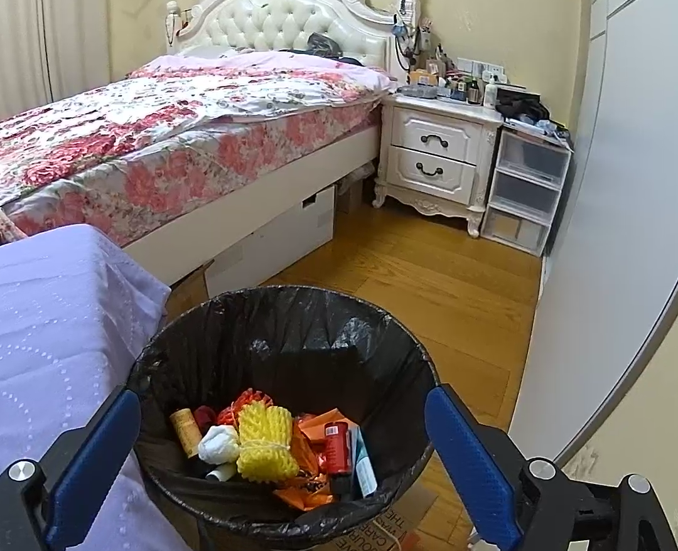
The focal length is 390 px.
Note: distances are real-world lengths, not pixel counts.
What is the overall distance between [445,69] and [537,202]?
2.583ft

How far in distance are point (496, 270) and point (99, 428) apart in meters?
1.598

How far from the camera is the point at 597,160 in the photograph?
82.8 centimetres

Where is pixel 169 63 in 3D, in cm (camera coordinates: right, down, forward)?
(-100.6, -134.3, 199.0)

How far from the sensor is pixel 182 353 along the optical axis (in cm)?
36.5

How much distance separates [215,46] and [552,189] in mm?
2186

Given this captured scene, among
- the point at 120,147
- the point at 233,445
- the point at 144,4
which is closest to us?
the point at 233,445

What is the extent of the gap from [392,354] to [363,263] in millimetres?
1116

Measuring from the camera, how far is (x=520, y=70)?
159.2cm

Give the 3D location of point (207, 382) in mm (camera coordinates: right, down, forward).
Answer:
(-138, 114, 384)

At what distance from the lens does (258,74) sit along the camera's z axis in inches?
60.58

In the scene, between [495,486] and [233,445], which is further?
[233,445]

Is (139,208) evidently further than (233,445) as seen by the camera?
Yes

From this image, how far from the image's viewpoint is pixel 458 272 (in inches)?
58.36

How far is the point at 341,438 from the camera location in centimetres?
33.9

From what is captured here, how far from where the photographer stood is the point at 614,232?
21.70 inches

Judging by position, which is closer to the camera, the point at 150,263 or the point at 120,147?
the point at 120,147

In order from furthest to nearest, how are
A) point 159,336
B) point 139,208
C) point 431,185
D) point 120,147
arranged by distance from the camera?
point 431,185 > point 139,208 > point 120,147 > point 159,336

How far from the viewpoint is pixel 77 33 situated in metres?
2.057

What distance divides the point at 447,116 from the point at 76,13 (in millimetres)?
2828

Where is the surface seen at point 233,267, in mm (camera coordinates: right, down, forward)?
(-326, -25, 1174)

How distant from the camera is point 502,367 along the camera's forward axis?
3.532 ft

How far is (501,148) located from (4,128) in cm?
212.0
